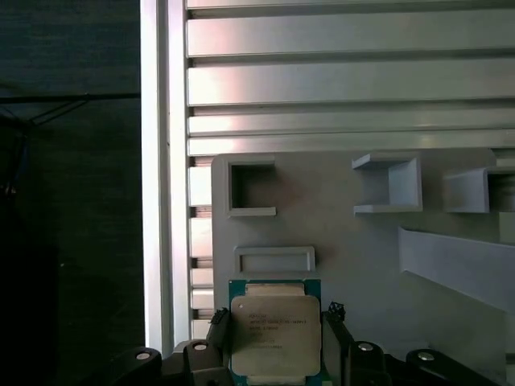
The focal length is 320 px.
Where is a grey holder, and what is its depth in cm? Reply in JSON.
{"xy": [392, 180], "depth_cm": 23.6}
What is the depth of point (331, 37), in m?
0.252
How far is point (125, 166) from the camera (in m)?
1.107
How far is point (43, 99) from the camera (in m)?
0.906
